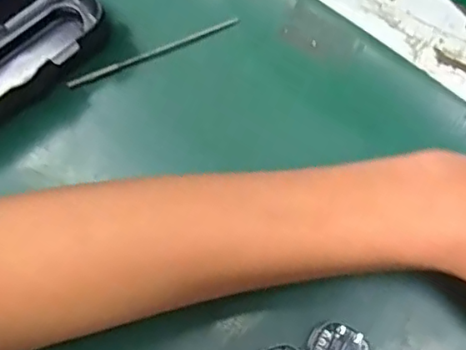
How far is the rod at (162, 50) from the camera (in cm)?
33.0
